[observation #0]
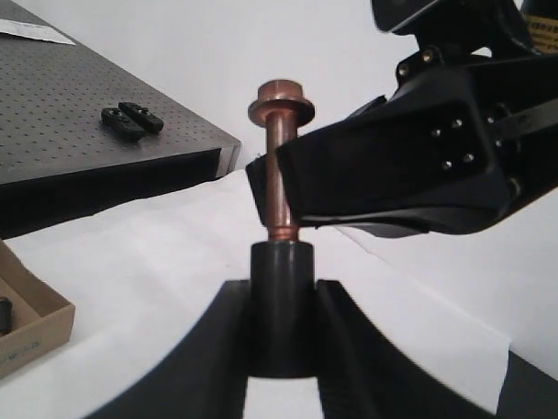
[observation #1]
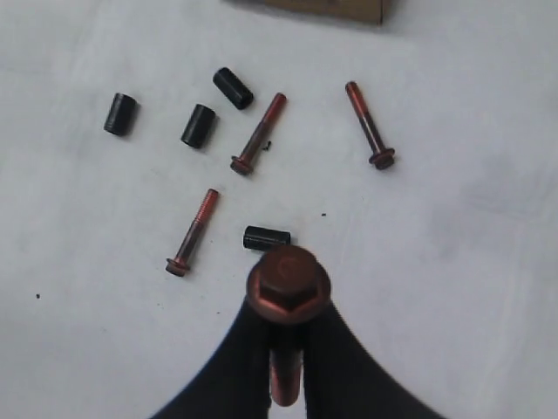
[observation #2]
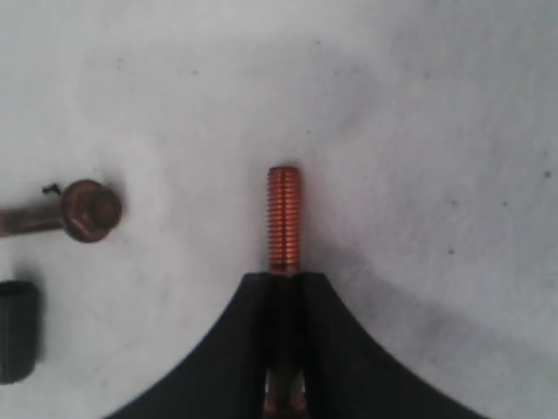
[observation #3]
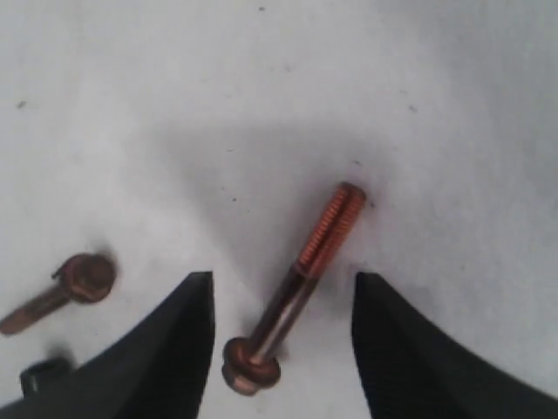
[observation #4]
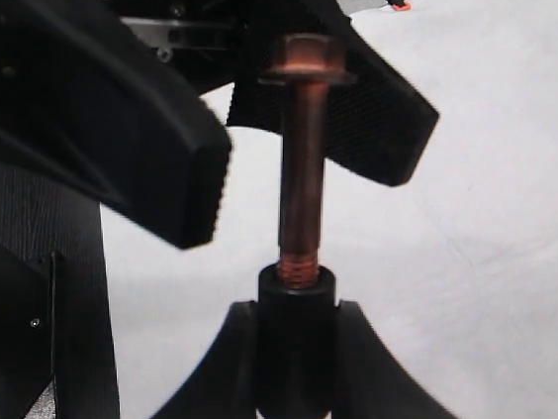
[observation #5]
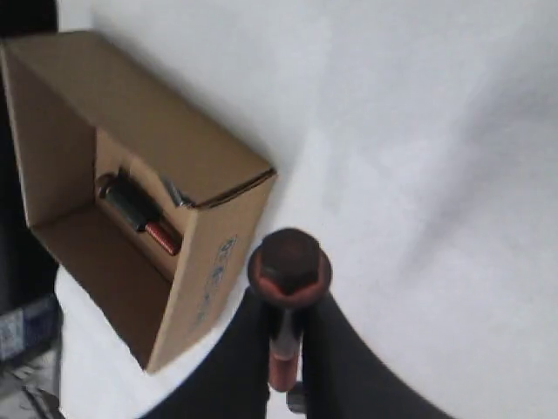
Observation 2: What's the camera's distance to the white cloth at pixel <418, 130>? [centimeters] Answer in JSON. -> {"result_cm": 10.1}
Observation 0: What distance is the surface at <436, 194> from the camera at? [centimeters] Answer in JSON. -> {"result_cm": 13.1}
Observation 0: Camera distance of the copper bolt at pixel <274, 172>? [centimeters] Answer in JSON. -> {"result_cm": 12.6}
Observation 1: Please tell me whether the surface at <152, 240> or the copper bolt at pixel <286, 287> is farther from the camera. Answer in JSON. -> {"result": "surface at <152, 240>"}
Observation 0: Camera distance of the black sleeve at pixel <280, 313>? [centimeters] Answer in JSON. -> {"result_cm": 10.9}
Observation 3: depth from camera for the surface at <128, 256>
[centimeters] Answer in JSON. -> {"result_cm": 15.4}
